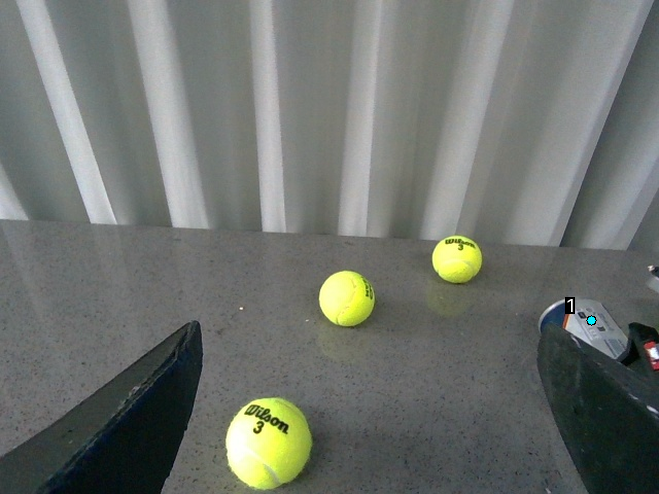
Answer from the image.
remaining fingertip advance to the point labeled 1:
24.8 cm
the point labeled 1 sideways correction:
right: 26.0 cm
